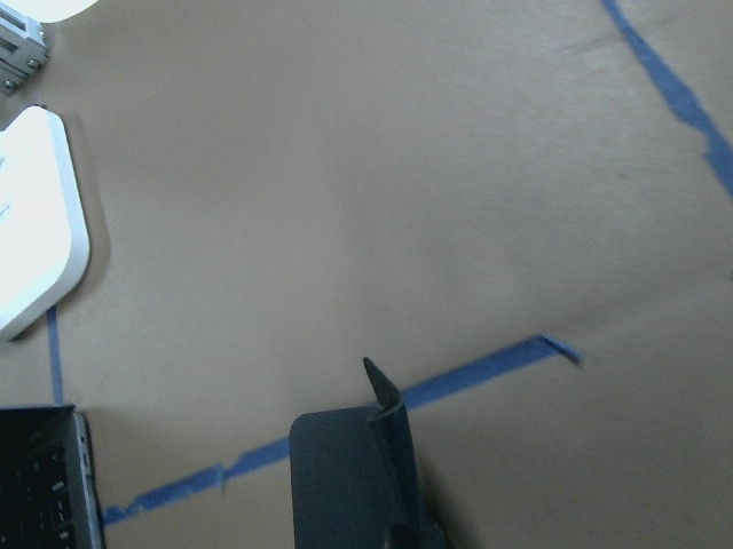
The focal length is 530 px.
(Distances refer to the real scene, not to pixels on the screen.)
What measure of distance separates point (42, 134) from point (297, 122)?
222 millimetres

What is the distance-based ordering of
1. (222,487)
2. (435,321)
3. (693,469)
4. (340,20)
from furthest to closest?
(340,20) > (222,487) > (435,321) > (693,469)

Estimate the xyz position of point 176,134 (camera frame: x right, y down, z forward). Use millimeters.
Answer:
(-126, -92, 350)

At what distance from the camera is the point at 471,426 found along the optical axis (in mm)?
224

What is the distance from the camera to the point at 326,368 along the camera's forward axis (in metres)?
0.260

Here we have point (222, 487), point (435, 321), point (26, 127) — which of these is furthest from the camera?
point (26, 127)

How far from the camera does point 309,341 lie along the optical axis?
268mm

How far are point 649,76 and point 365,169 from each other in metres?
0.134

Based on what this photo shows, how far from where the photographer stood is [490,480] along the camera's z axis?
21.6 centimetres

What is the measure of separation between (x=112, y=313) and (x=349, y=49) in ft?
0.722

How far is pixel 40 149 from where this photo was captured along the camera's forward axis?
15.42 inches

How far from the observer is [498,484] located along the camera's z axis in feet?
0.702

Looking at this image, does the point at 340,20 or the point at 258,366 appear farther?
the point at 340,20

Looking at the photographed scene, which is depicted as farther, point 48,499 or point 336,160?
point 48,499

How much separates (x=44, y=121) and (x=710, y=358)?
44.6 cm

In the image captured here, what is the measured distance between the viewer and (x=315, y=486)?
233 mm

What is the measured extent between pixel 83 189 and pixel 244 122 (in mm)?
146

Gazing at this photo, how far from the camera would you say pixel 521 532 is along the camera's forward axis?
0.678 feet

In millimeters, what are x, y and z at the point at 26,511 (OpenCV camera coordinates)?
(-211, 148, 326)

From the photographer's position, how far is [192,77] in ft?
1.165

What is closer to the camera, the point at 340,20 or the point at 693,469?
the point at 693,469

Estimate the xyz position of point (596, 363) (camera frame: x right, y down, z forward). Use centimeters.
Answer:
(8.9, 3.5, 20.7)

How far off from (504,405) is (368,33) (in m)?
0.210
